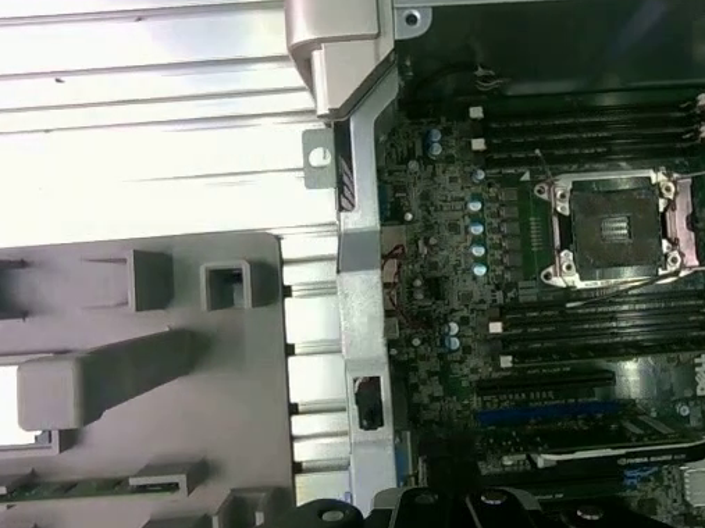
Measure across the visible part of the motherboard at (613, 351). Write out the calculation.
Real span ≈ 26.3 cm
Opposite edges: (602, 94), (620, 496)
Apparent span = √((620 - 602)² + (496 - 94)²) = 402 px
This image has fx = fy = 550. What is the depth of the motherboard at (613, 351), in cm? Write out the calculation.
Distance from the camera = focal length · real span / apparent span = 550 · 26.3 / 402 = 36.0 cm
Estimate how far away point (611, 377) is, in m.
0.357
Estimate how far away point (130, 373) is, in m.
0.280
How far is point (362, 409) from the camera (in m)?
0.205
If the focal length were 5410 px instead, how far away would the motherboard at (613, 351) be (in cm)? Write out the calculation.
Distance from the camera = focal length · real span / apparent span = 5410 · 26.3 / 402 = 353.9 cm
